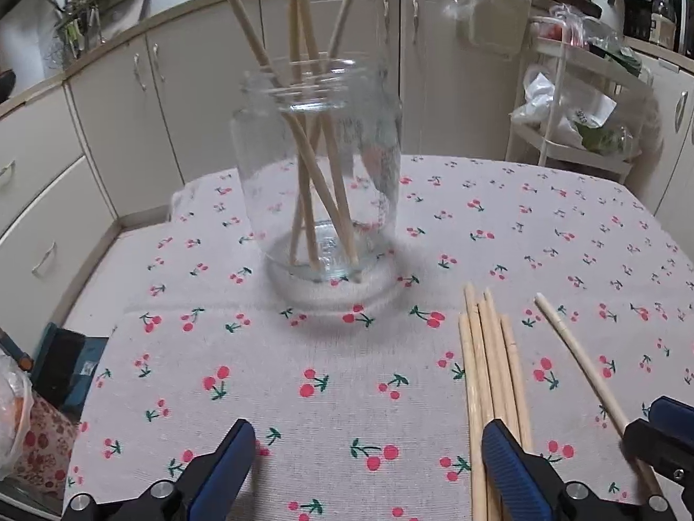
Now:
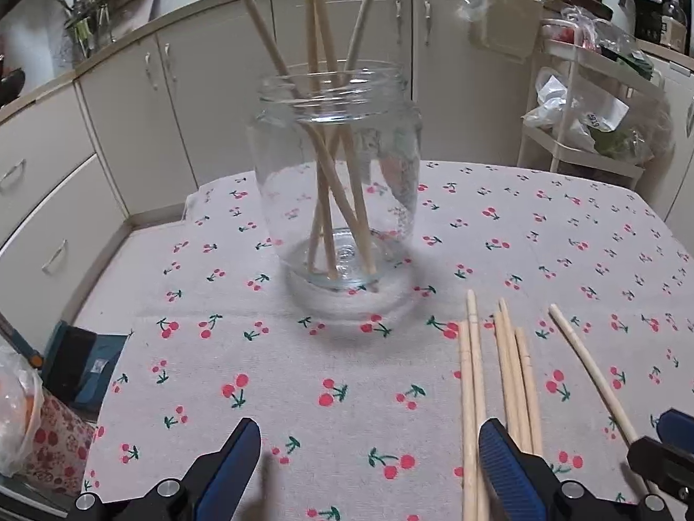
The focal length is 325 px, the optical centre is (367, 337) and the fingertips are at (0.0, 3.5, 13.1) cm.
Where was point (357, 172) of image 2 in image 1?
[338, 163]
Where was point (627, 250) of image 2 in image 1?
[615, 241]
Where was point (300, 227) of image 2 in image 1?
[283, 221]
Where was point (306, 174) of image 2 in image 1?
[290, 170]
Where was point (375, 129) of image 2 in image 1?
[356, 120]
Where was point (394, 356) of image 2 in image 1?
[376, 345]
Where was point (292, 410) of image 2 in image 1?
[273, 402]
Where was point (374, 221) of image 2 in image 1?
[357, 214]
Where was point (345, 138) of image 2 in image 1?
[325, 127]
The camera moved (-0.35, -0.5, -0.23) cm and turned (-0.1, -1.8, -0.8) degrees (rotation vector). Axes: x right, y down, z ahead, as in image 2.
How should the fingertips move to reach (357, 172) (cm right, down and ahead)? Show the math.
In image 1: (338, 163)
Lens distortion: too large to triangulate
Depth by eye ≈ 12.6 cm
Right of the camera ≈ -0.4 cm
Down from the camera ≈ -7.0 cm
From the fingertips = (right, down, depth) - fingertips = (-0.4, -7.0, 12.6) - (0.0, 3.5, 13.1) = (-0.4, -10.5, -0.5) cm
Would the fingertips close on that exact spot? no
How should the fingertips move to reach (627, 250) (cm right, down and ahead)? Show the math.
In image 1: (615, 241)
Lens distortion: too large to triangulate
Depth by eye ≈ 20.8 cm
Right of the camera ≈ 22.8 cm
Down from the camera ≈ -7.6 cm
From the fingertips = (right, down, depth) - fingertips = (22.8, -7.6, 20.8) - (0.0, 3.5, 13.1) = (22.8, -11.1, 7.7) cm
Would the fingertips close on that exact spot? no
